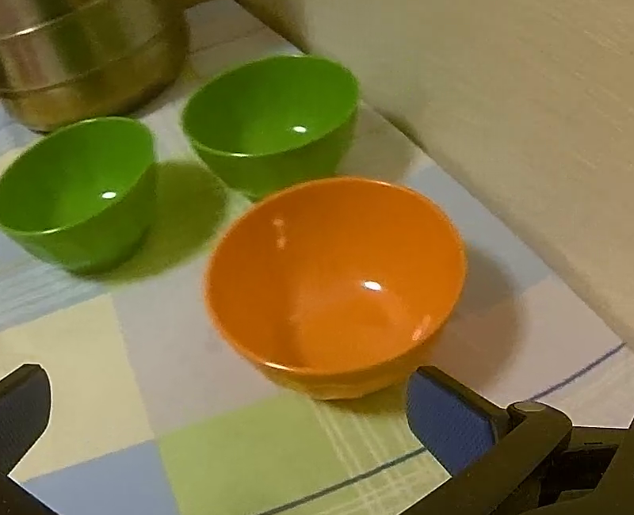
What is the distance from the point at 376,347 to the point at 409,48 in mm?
247

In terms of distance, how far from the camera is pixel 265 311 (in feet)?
1.206

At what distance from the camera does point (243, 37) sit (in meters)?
0.701

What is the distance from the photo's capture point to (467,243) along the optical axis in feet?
1.386

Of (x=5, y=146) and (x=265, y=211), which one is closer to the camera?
(x=265, y=211)

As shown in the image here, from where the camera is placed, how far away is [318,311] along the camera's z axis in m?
0.387

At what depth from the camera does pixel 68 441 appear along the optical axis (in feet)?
1.141

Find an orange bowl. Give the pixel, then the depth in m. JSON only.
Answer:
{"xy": [336, 277], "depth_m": 0.391}

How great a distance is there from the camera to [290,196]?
370 mm

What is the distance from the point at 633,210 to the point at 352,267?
0.601 feet

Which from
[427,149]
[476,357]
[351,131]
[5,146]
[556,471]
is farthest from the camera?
[5,146]

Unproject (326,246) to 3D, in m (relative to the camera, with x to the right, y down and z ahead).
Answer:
(0.007, -0.007, 0.385)

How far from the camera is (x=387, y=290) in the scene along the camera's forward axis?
382 mm

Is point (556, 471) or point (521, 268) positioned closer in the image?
point (556, 471)

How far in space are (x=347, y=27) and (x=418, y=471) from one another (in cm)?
41.4

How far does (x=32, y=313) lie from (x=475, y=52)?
0.388 m

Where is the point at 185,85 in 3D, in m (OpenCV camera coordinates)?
(-0.147, -0.196, 0.643)

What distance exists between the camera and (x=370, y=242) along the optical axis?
38.0cm
